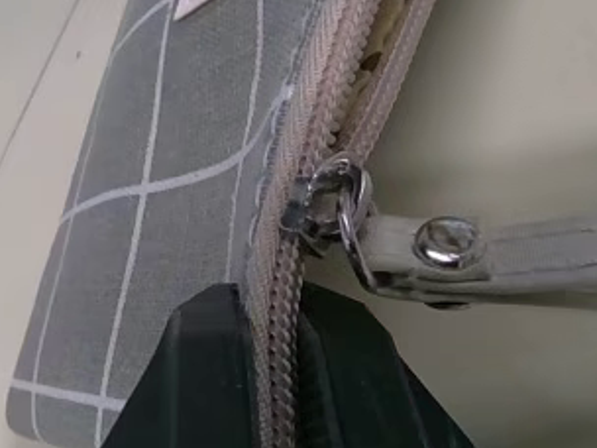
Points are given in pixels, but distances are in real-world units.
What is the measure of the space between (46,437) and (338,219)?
8.6cm

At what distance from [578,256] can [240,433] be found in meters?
0.04

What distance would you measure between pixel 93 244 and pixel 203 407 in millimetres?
86

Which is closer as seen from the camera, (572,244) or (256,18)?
(572,244)

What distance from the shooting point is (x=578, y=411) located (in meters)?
0.09

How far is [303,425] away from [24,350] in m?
0.10

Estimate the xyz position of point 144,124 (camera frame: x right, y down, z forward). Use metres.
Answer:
(-0.030, -0.019, 0.147)

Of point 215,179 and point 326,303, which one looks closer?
point 326,303

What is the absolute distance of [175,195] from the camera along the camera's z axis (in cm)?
12.8

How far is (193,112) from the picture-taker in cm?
13.2

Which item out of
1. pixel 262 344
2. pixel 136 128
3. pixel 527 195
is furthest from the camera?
pixel 136 128

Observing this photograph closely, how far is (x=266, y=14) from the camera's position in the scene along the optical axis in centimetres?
11.7

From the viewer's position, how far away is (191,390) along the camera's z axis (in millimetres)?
70

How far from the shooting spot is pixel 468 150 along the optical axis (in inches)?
4.71

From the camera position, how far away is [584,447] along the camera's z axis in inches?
3.60

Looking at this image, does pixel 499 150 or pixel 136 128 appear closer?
pixel 499 150

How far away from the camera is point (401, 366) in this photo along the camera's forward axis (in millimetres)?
76

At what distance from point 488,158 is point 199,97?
48mm

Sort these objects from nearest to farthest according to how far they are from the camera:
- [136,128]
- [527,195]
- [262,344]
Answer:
[262,344], [527,195], [136,128]

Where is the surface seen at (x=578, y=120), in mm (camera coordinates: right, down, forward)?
(37, -14, 111)

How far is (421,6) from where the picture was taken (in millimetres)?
108

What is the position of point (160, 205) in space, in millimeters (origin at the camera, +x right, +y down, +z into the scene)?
(-24, -3, 131)

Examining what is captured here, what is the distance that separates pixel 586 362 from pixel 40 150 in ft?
0.61
